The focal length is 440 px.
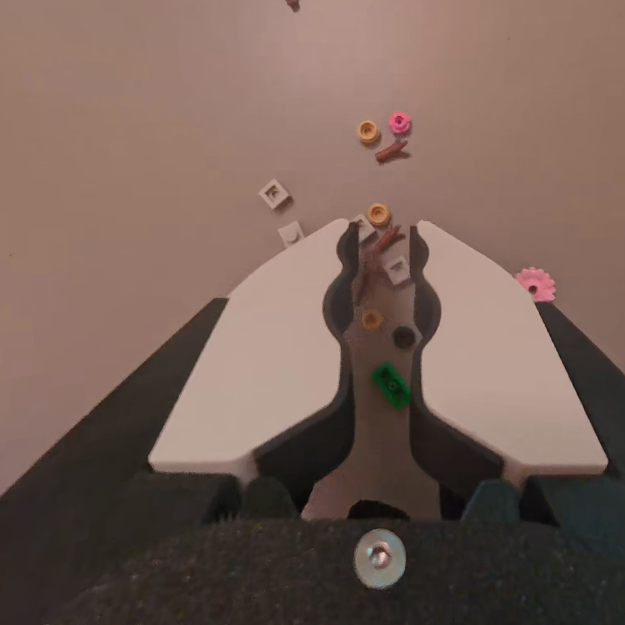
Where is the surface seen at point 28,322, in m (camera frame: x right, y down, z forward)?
(-0.107, 0.001, 0.197)

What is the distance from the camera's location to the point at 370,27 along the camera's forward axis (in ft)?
0.473

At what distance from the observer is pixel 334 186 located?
15.7 centimetres

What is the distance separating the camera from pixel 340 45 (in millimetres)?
148

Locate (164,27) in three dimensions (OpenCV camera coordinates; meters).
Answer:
(-0.054, -0.109, 0.164)

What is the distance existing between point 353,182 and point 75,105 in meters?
0.113

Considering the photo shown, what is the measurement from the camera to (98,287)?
0.187m

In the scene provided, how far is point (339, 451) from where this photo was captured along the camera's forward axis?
8.0cm

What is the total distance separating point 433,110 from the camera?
143mm

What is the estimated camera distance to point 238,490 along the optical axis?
6.9 cm

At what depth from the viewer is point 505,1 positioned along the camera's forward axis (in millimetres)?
130

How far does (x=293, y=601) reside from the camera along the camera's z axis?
2.00 inches

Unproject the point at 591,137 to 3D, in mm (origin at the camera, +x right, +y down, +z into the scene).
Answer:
(97, -61, 129)
